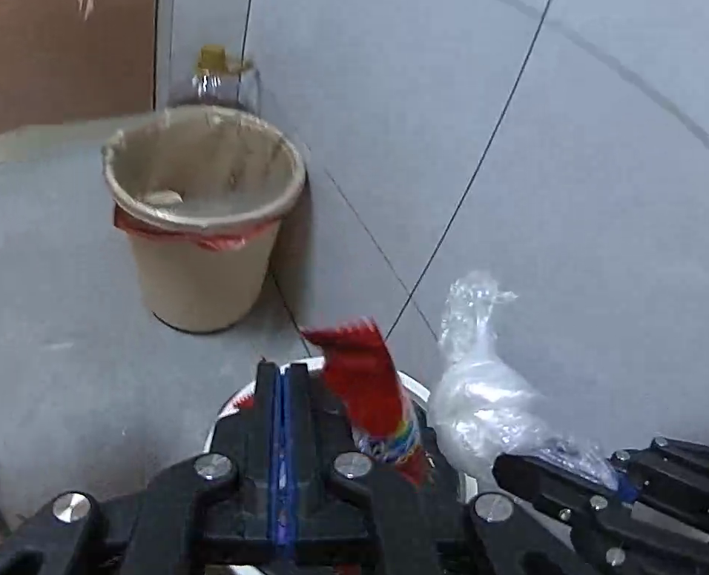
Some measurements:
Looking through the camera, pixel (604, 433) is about 0.285 m away.
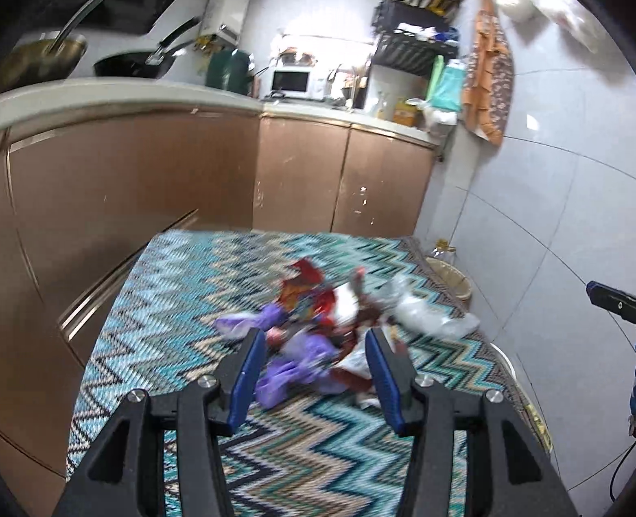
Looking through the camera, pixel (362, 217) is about 1.313 m away.
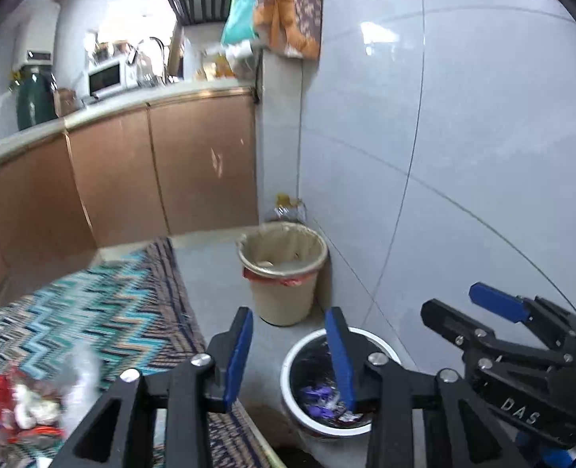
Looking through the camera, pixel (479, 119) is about 0.209 m away.
